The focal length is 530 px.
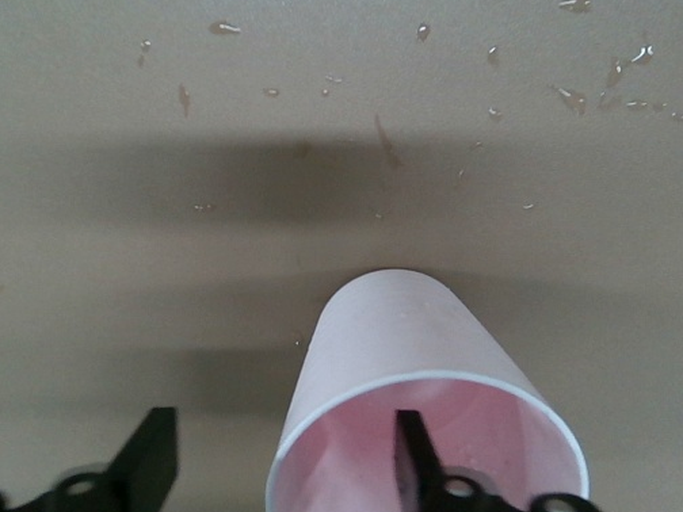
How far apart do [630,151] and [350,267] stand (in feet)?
0.341

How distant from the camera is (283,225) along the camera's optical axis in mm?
187

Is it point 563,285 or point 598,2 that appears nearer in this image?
point 598,2

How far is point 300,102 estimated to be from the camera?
0.171 metres

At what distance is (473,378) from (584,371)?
0.116m

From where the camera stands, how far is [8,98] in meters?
0.168

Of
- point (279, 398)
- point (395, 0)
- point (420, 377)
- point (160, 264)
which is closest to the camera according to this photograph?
point (420, 377)

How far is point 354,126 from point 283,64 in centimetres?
3.1

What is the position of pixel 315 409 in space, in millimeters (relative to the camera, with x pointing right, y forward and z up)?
(-6, 120, -35)

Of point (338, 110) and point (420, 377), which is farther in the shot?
point (338, 110)

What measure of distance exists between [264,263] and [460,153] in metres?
0.079

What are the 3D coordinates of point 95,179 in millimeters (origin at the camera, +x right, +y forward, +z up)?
(-86, 179, 27)

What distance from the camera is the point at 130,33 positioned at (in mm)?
162

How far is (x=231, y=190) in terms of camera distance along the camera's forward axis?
18.2 centimetres

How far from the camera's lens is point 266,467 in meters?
0.228

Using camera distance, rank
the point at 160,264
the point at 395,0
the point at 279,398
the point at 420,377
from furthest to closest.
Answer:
1. the point at 279,398
2. the point at 160,264
3. the point at 395,0
4. the point at 420,377

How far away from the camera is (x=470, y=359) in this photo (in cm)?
12.8

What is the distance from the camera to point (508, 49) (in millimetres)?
167

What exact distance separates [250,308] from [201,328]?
21mm

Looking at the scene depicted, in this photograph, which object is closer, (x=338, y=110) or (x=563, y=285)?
(x=338, y=110)

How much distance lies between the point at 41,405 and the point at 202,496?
7.9 cm

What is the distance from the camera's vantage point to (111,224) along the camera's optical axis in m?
0.186

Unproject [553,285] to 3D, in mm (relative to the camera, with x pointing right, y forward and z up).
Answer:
(78, 198, -11)
